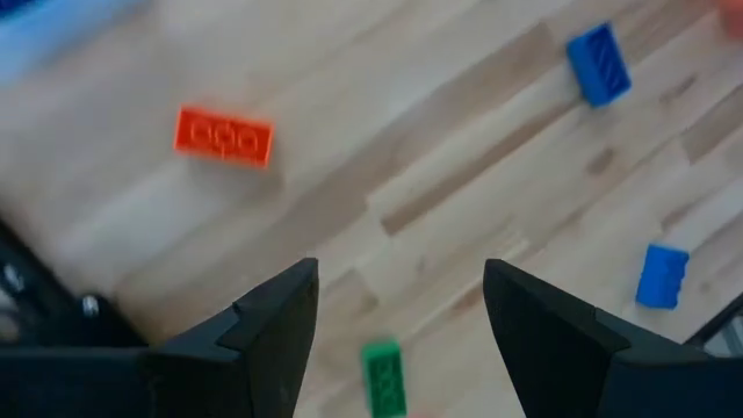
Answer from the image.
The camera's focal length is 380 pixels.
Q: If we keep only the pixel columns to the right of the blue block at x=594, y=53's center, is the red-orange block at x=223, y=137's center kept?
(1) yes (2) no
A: (2)
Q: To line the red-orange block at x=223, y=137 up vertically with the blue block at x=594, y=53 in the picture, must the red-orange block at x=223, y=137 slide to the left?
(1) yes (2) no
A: (2)
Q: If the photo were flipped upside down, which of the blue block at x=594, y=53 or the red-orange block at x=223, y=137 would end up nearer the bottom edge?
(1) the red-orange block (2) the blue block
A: (2)
